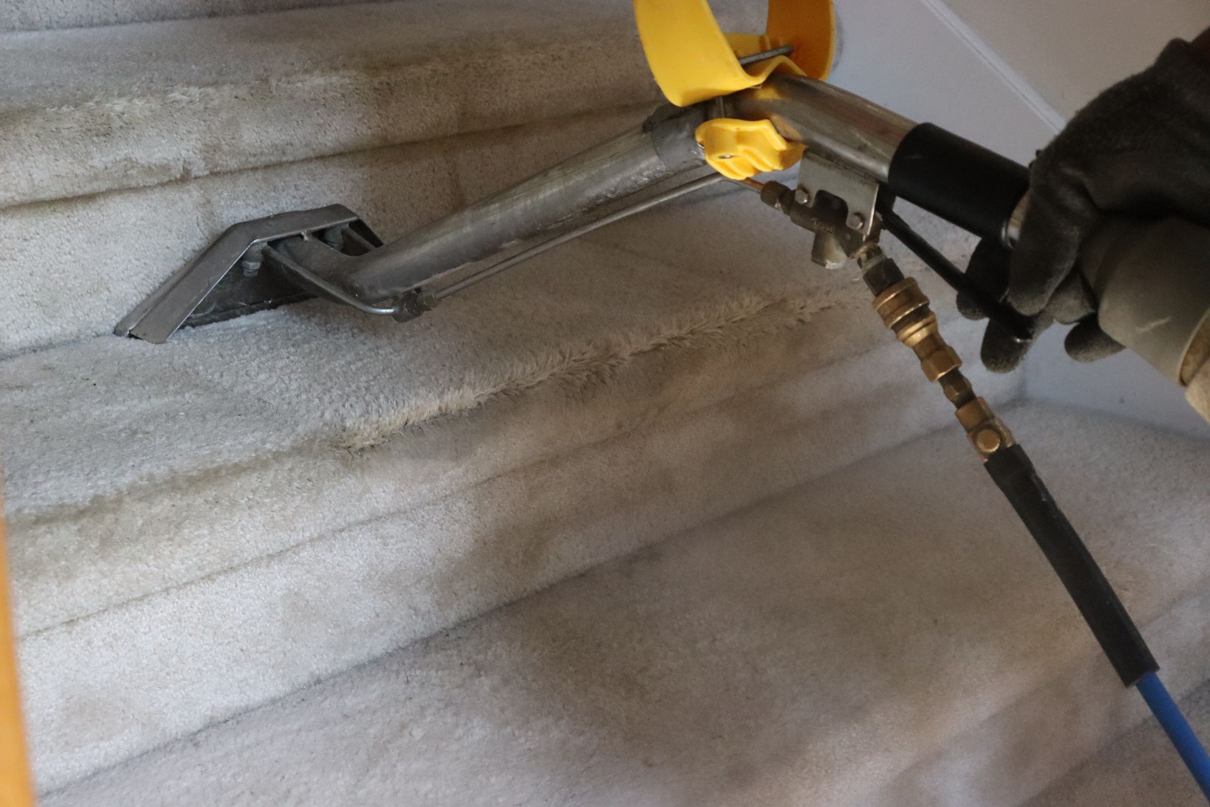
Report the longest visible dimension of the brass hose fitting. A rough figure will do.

~127 mm

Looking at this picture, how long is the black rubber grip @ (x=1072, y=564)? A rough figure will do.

~137 mm

